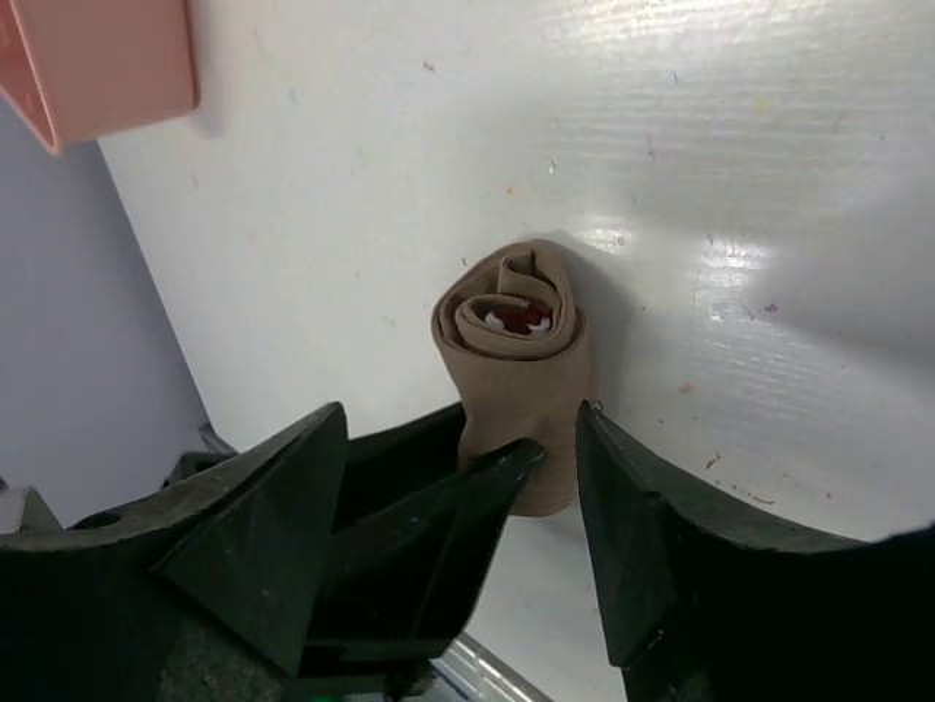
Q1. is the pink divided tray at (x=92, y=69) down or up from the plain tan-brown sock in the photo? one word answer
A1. up

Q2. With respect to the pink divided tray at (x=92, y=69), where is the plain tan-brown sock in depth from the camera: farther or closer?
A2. closer

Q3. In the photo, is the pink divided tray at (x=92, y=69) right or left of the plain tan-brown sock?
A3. left

